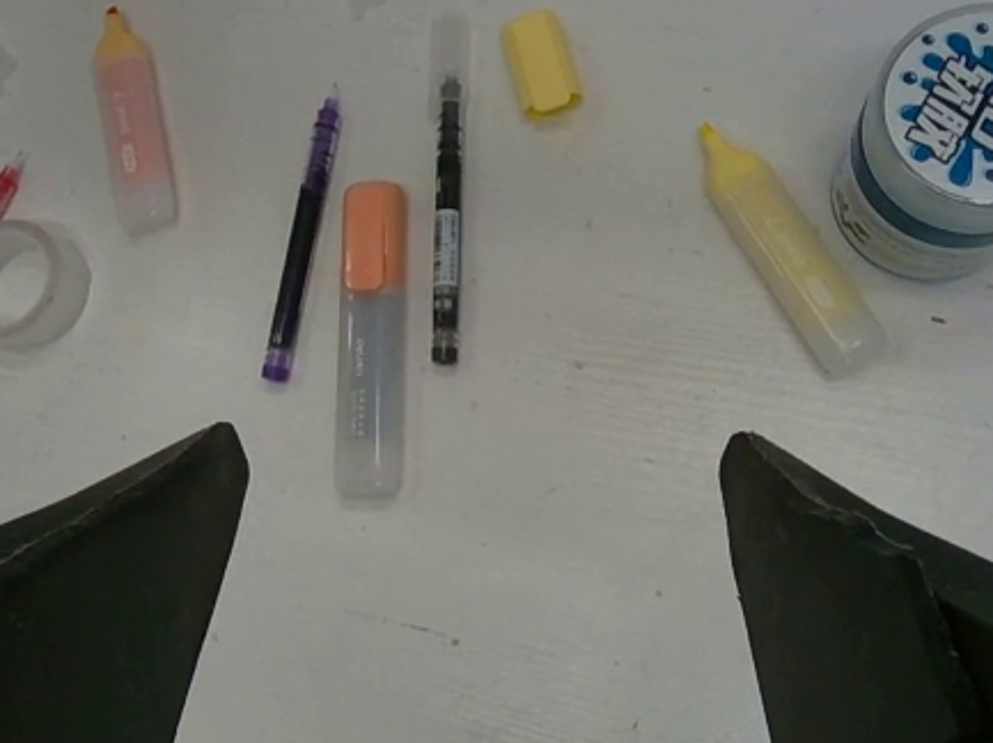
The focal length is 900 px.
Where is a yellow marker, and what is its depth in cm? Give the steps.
Location: (764, 223)
Edge pixels: (702, 127), (864, 363)
Span in the image = sqrt((864 - 702)^2 + (363 - 127)^2) = 286 px
Physical span: about 10.3 cm
Distance from the camera = focal length * physical span / span in the image = 900 * 10.3 / 286 = 32.4 cm
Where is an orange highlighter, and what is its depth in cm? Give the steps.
Location: (372, 276)
Edge pixels: (368, 499), (375, 182)
Span in the image = sqrt((375 - 368)^2 + (499 - 182)^2) = 317 px
Physical span: about 11.8 cm
Distance from the camera = focal length * physical span / span in the image = 900 * 11.8 / 317 = 33.5 cm
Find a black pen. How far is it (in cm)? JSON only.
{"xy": [450, 30], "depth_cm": 36.3}
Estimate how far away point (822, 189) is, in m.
0.33
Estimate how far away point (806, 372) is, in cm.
31.3
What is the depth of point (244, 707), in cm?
32.2
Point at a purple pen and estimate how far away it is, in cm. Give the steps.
Location: (326, 122)
Edge pixels: (274, 381), (332, 91)
Span in the image = sqrt((332 - 274)^2 + (381 - 91)^2) = 296 px
Physical span: about 12.0 cm
Distance from the camera = focal length * physical span / span in the image = 900 * 12.0 / 296 = 36.5 cm
